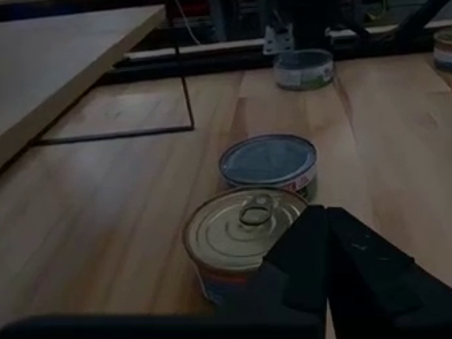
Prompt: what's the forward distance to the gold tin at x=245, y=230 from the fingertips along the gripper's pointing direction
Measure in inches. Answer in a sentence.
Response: The remaining forward travel before the fingers are even with the gold tin at x=245, y=230 is 6.0 inches.

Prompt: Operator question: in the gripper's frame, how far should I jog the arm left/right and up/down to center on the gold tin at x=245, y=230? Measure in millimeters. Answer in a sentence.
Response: Aligning the claw with the gold tin at x=245, y=230 in the tool frame takes 41 millimeters to the left and 89 millimeters down.

